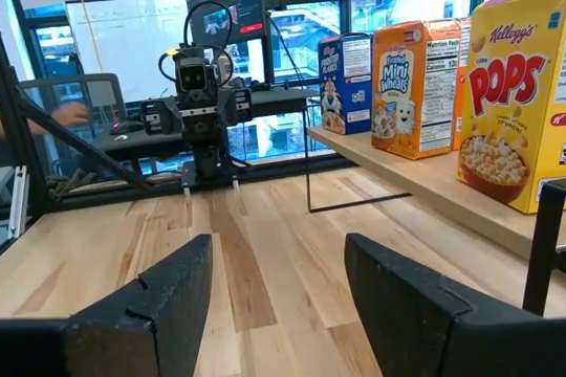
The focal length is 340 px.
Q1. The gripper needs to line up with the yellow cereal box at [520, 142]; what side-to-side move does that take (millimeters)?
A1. Right by 147 mm.

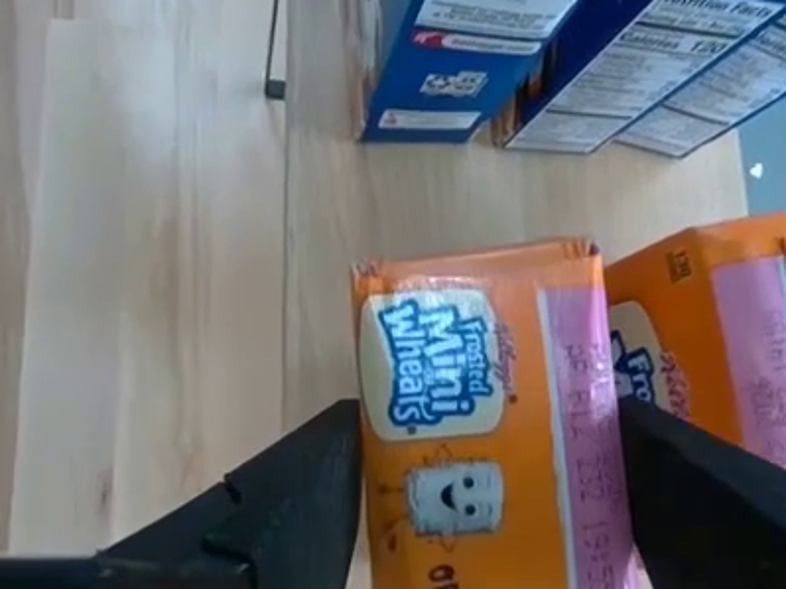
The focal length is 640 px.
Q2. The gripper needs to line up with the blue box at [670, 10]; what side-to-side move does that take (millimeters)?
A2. Right by 49 mm.

